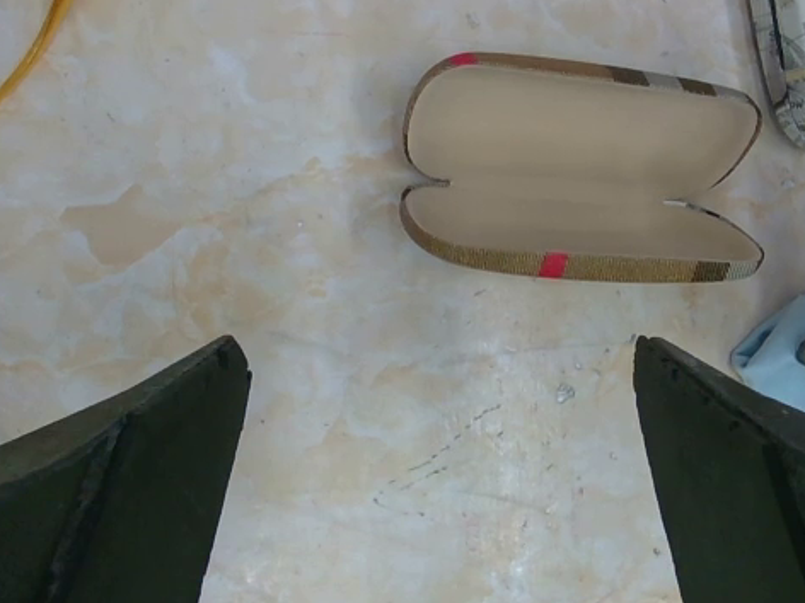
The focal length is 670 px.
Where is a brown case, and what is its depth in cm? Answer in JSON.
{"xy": [561, 166], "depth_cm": 31.2}
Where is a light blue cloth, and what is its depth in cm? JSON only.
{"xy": [766, 363], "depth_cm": 31.9}
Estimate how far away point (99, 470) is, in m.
0.09
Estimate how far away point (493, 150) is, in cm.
29.6
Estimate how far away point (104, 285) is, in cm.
25.5
